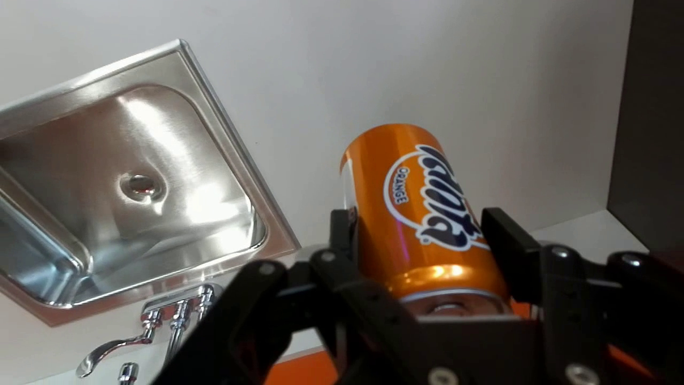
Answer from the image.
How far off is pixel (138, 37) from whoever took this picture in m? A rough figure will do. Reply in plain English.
Looks like 0.44 m.
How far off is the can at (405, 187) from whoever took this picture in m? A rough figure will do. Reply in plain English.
Looks like 0.15 m.
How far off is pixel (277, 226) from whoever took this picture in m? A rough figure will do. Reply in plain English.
Looks like 0.62 m.
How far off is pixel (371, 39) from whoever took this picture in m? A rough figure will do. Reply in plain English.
Looks like 0.47 m.
